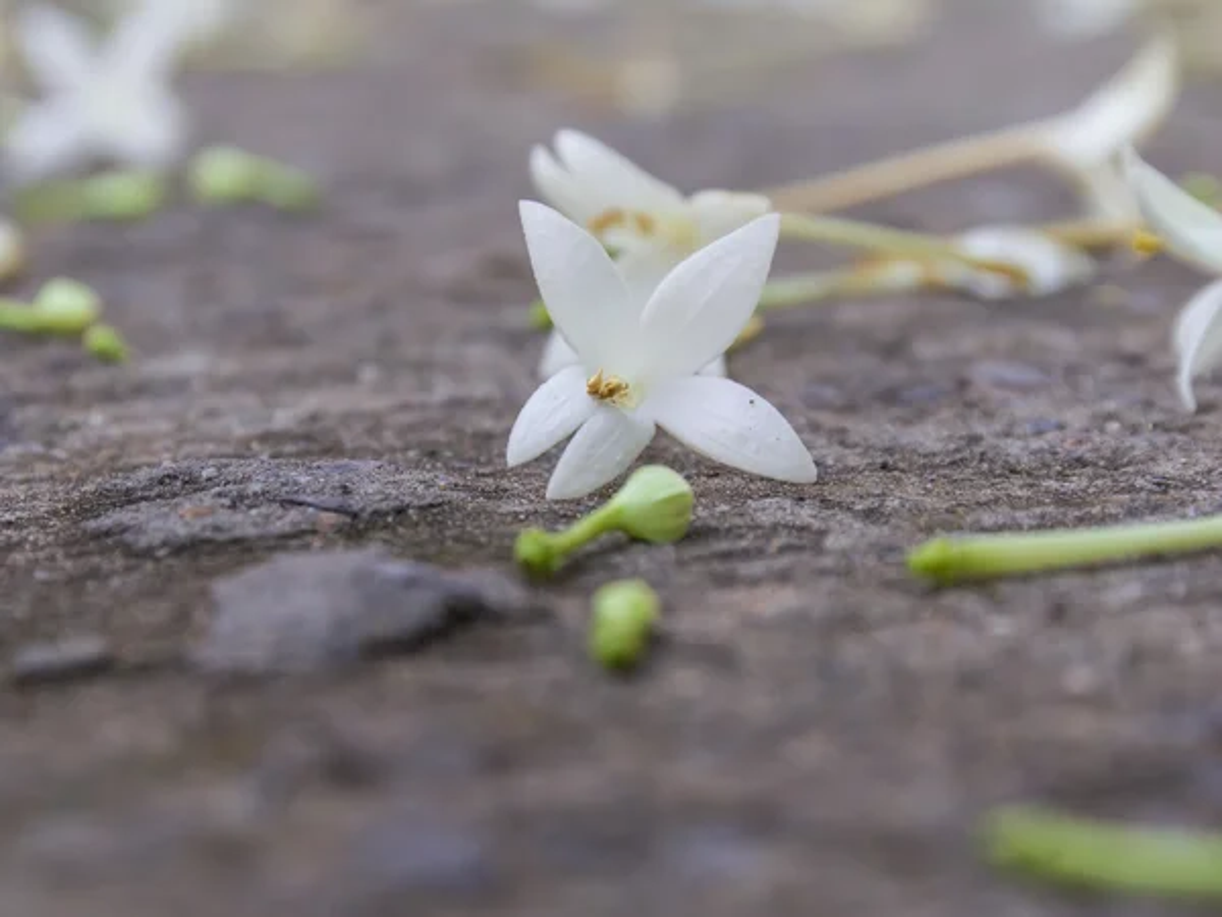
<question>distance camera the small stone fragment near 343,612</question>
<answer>The small stone fragment near 343,612 sits about 16.5 cm away.</answer>
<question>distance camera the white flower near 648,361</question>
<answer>The white flower near 648,361 sits about 19.1 cm away.</answer>
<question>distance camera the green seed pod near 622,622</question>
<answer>The green seed pod near 622,622 sits about 16.0 cm away.</answer>
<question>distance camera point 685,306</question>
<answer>Point 685,306 sits about 18.8 cm away.</answer>
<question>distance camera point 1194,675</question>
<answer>Point 1194,675 sits about 15.8 cm away.</answer>
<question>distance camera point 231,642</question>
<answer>Point 231,642 sits about 16.4 cm away.</answer>
